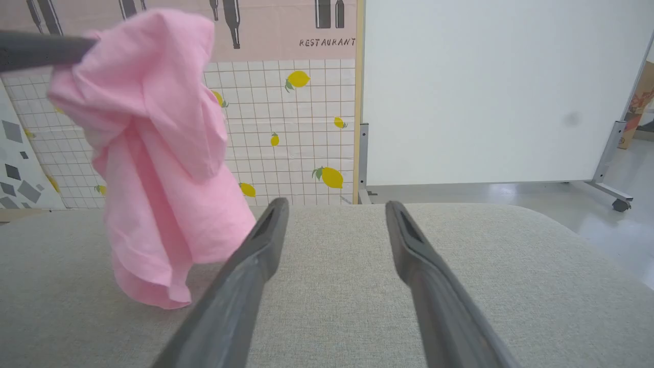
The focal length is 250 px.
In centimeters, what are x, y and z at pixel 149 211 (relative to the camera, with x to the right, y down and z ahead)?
(-15.2, 2.4, 21.2)

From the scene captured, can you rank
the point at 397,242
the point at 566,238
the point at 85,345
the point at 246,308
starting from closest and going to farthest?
the point at 246,308
the point at 397,242
the point at 85,345
the point at 566,238

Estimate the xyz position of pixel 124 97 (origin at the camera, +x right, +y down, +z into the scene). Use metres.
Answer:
(-0.144, -0.061, 0.174)

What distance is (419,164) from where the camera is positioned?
44.09 inches

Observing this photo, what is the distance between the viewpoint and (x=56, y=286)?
29.2 cm

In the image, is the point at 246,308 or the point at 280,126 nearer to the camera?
the point at 246,308

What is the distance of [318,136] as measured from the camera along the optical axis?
902 mm

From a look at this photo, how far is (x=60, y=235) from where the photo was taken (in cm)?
39.8

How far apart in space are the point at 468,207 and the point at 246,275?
0.475 meters

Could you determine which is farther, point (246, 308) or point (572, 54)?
point (572, 54)

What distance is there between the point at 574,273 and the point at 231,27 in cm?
96.1

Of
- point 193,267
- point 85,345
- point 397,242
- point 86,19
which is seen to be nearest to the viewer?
point 397,242

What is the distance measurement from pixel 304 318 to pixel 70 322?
0.246 m

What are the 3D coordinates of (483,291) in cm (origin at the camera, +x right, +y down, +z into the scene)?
(17.0, 11.9, 27.4)

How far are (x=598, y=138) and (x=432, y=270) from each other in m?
1.504

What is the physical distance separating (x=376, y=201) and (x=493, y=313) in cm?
86.8

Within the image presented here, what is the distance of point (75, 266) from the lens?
32.5 cm

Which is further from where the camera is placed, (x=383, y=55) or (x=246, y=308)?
(x=383, y=55)

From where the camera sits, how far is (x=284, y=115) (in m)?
0.874

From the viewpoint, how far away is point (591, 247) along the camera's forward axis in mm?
352

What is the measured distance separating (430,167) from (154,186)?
1.096 m

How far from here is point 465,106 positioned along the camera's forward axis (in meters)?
1.007

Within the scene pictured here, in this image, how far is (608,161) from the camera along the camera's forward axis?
3.443ft
